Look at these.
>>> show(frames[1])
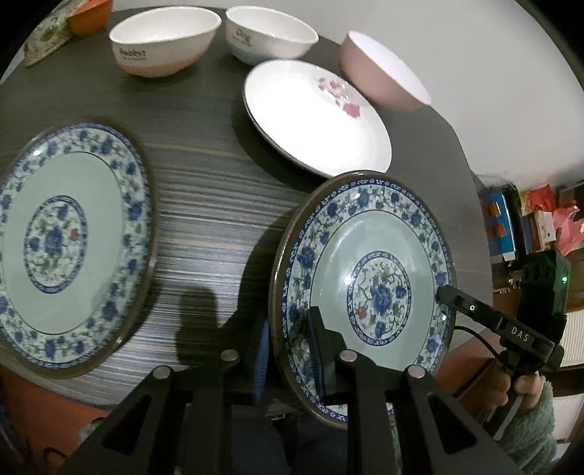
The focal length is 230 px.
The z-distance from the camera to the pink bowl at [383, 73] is 0.183 m.
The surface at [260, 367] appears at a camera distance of 0.077 m.
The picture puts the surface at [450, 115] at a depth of 0.438 m.
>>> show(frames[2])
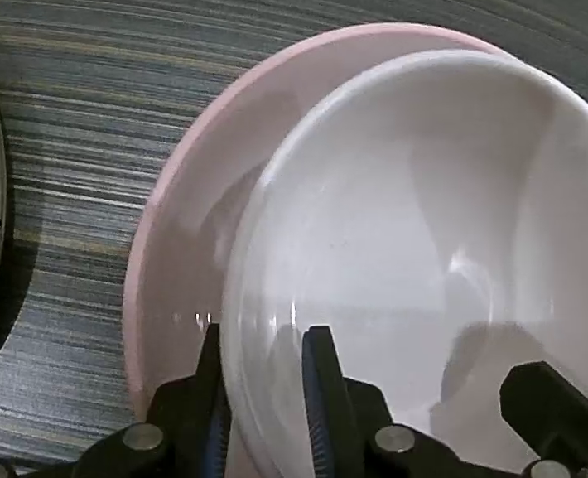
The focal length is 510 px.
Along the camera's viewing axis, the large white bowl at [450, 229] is 0.143 m out.
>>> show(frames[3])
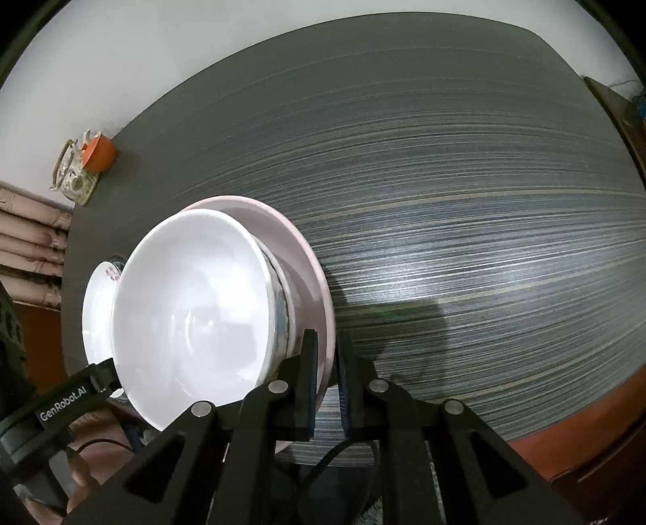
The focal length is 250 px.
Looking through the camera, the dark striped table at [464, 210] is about 0.148 m away.
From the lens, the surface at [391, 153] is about 0.170 m away.
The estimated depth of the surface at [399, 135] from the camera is 0.171 m.
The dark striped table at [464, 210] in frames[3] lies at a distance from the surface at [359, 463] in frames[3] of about 0.196 m.
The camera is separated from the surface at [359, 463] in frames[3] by 0.140 m.
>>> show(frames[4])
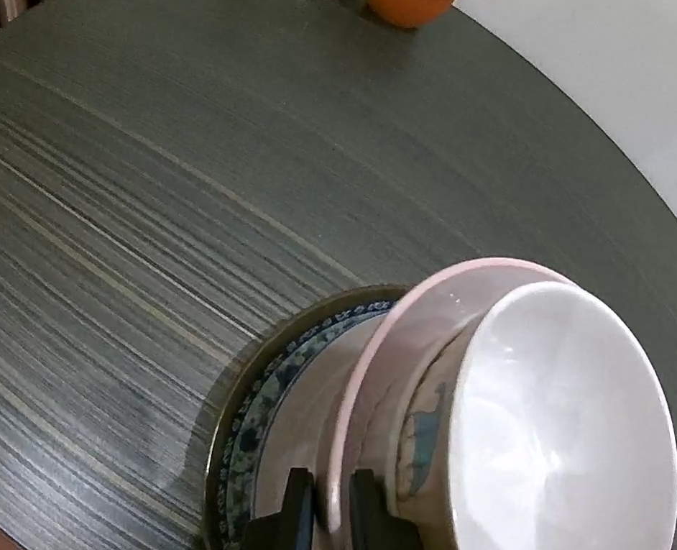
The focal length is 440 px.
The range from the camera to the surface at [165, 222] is 0.213 m.
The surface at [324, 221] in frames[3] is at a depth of 0.174 m.
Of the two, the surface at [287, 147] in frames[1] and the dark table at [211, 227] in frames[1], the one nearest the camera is the dark table at [211, 227] in frames[1].
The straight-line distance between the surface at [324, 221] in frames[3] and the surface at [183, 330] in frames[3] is 0.121 m.
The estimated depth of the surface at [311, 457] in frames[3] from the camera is 0.148 m.
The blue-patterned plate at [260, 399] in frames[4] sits 0.170 m from the camera.
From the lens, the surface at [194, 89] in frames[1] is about 0.179 m away.
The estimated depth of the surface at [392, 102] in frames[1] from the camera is 0.217 m.
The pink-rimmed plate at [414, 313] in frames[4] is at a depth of 0.121 m.
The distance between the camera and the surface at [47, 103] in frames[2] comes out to 0.170 m.
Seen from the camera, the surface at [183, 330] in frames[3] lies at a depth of 0.137 m.
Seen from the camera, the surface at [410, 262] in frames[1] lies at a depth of 0.193 m.
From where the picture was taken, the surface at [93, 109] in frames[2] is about 0.174 m away.
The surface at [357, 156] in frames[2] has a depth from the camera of 0.126 m.
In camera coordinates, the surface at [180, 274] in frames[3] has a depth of 0.129 m.
